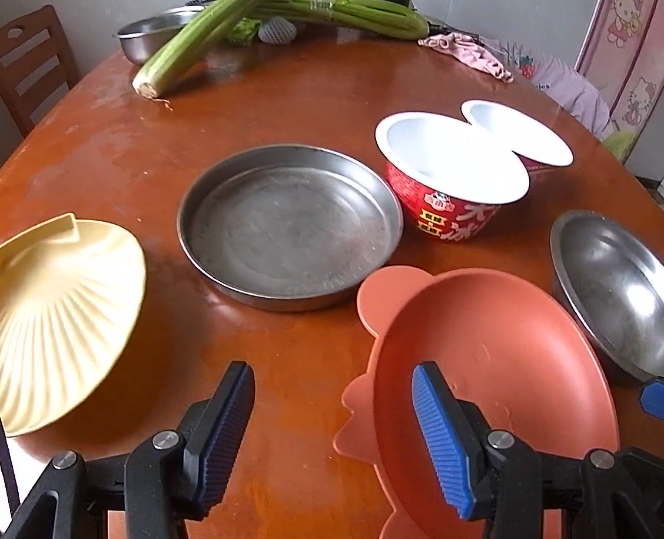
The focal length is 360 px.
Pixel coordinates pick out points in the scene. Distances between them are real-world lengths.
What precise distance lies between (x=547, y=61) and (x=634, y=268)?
126.8 centimetres

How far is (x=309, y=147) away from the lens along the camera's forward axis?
259 mm

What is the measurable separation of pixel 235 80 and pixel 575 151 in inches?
18.19

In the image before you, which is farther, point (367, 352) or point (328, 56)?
point (328, 56)

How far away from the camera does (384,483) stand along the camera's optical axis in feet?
0.381

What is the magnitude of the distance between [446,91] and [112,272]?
465 millimetres

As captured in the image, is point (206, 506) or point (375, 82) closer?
point (206, 506)

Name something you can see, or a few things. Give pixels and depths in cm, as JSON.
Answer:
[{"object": "wooden table", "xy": [282, 100], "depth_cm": 36.7}]

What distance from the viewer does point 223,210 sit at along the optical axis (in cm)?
23.8

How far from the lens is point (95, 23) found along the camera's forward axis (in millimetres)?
807

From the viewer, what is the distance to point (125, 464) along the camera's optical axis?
0.206ft

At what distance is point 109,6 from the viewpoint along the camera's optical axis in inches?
30.76

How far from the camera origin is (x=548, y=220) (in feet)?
0.911

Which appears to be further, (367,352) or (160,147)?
(160,147)

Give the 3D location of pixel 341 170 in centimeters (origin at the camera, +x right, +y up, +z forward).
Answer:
(0.7, 7.3, 26.1)

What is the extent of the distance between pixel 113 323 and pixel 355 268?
5.64 inches

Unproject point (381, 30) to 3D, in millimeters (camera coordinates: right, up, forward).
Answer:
(93, 461, 582)

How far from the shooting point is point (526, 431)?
15.3 centimetres
